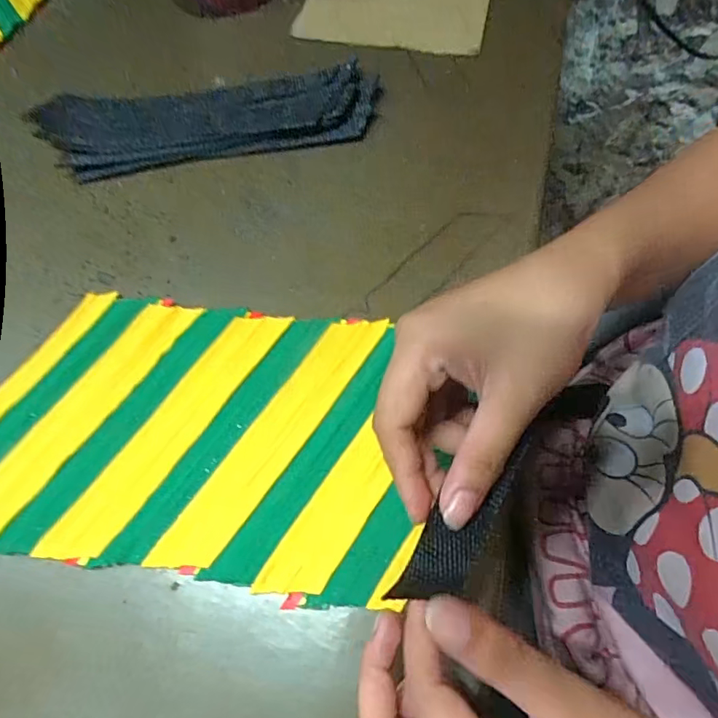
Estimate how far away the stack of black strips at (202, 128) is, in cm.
38.0
